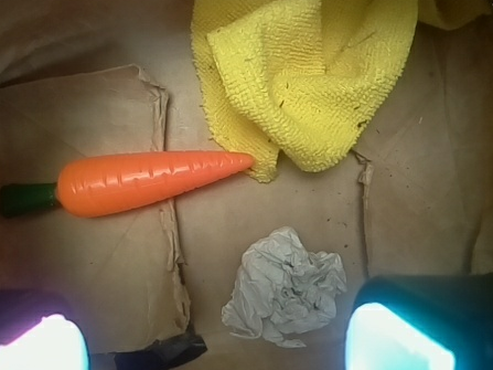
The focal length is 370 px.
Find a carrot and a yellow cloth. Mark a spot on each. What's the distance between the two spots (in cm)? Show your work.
Carrot: pixel (99, 186), depth: about 16.3 cm
Yellow cloth: pixel (300, 51), depth: about 16.4 cm
Offset across the image: about 10.9 cm
Depth offset = 16.4 - 16.3 = 0.1 cm
Total distance = sqrt(offset across the image^2 + depth offset^2) = sqrt(10.9^2 + 0.1^2) = 10.9 cm
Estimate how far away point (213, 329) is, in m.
0.183
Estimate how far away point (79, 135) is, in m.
0.185
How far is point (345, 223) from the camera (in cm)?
18.6
